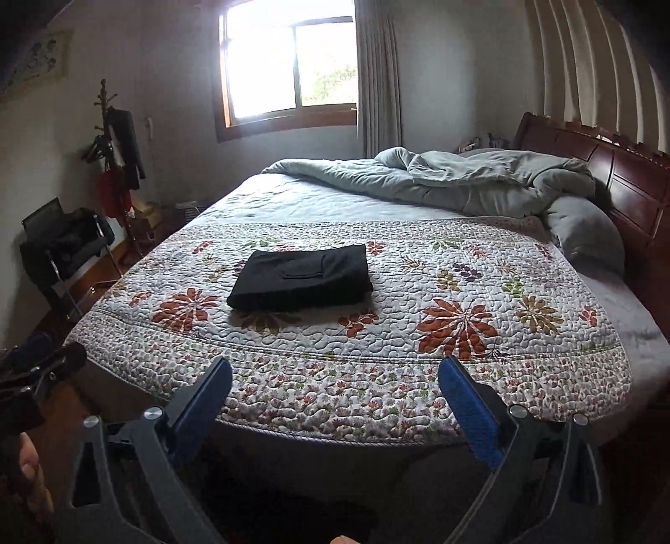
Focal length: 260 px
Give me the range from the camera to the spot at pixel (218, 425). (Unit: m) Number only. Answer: 0.35
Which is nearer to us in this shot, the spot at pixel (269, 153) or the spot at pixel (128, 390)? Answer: spot at pixel (128, 390)
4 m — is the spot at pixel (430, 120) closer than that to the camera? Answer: Yes.
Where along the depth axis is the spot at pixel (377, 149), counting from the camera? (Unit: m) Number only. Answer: 1.91
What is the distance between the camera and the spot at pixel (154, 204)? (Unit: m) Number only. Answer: 2.25
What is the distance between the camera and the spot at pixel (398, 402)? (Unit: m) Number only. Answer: 0.36
